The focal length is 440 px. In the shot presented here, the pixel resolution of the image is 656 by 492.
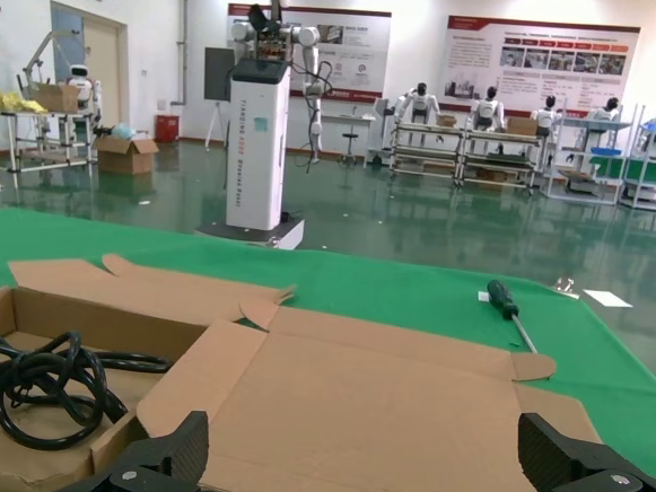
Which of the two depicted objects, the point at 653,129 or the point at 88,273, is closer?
the point at 88,273

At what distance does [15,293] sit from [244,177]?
2.09 metres

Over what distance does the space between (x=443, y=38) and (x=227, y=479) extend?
6806mm

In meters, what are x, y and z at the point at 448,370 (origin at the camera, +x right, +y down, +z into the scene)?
(0.124, 0.129, 0.456)

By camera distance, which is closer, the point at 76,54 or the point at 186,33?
the point at 76,54

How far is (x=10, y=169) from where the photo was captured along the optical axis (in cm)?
428.4

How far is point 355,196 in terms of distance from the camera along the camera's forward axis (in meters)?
4.89

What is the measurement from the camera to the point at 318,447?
0.33 m

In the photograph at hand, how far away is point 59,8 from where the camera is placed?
5.22 metres

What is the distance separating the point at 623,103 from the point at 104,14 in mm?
7018

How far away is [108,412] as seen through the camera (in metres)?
0.34

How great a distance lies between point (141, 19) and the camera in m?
6.21

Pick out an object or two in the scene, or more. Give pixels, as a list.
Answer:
- cord (40, 389)

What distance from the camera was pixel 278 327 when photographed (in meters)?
0.51

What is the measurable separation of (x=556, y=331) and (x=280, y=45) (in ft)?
7.60

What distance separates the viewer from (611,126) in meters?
5.46

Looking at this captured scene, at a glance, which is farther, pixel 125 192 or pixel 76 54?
pixel 76 54

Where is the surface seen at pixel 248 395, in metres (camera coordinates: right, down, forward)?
(-0.067, 0.126, 0.374)
